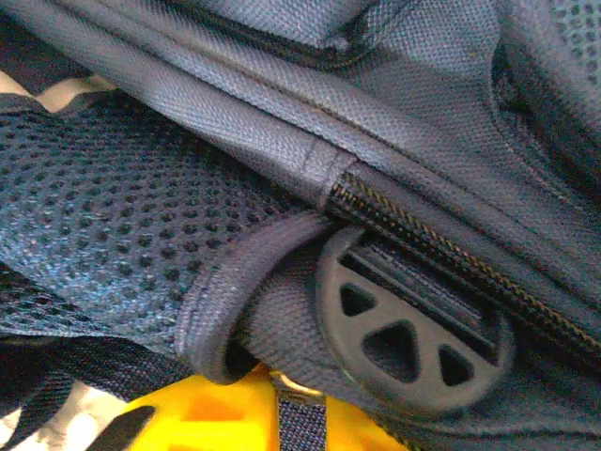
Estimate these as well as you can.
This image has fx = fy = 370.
### How far off is the point at (x=373, y=203) from whoever took this picture? A rough figure will do.
3 inches

### From the camera, how far is the point at (x=98, y=387)? A rough figure will do.
4 inches

### Checking: how far is the point at (x=498, y=298) from my camera right now? A rough figure will do.
3 inches

### How far is the point at (x=123, y=198) from me, looking through this camera? A rough figure will do.
3 inches

